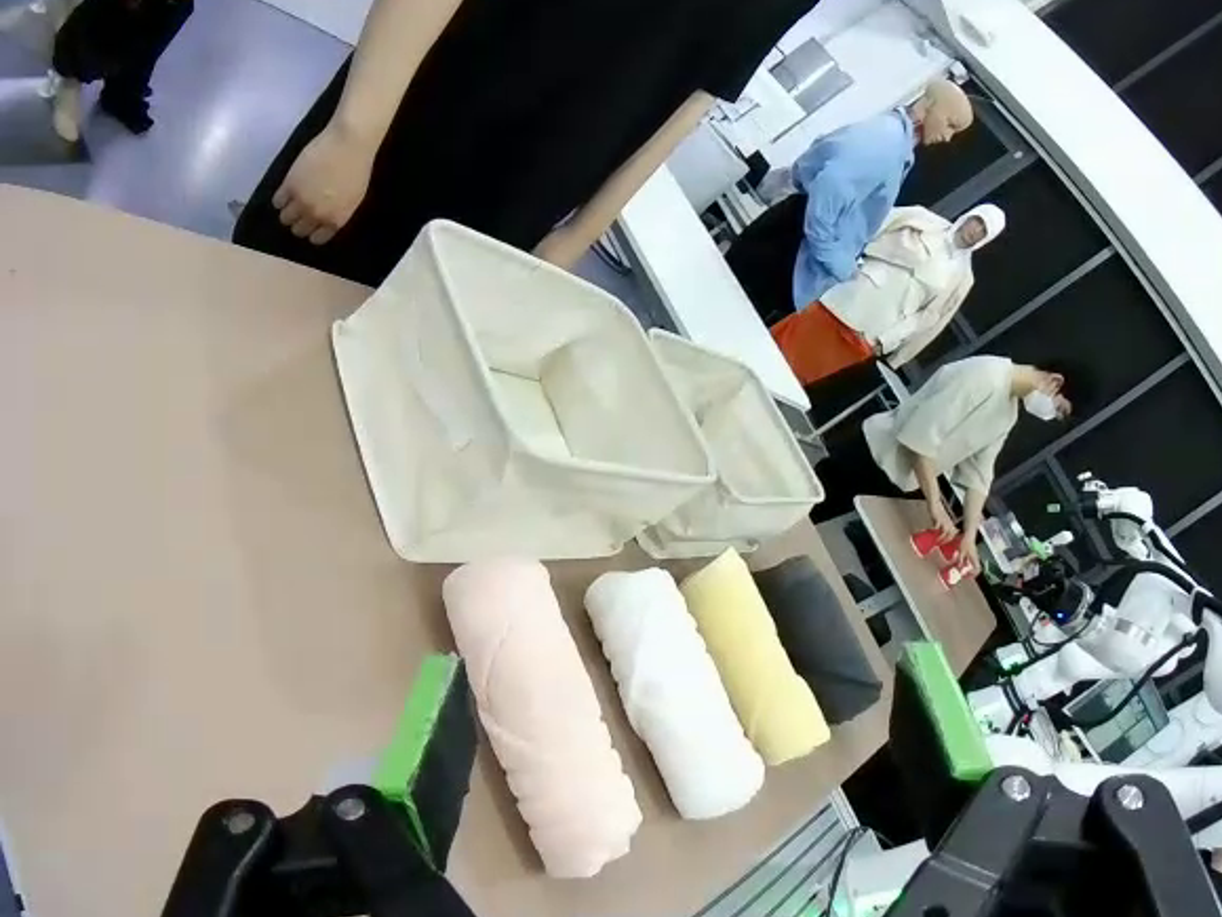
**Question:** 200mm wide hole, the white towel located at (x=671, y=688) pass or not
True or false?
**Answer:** True.

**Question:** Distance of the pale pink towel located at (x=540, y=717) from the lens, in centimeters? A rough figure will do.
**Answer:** About 45cm.

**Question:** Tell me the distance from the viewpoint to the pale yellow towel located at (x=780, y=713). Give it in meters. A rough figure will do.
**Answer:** 0.69m, roughly.

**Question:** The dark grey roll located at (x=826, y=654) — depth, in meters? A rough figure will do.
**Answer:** Depth: 0.86m.

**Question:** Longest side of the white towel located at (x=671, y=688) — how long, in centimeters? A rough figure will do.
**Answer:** I make the white towel located at (x=671, y=688) about 21cm.

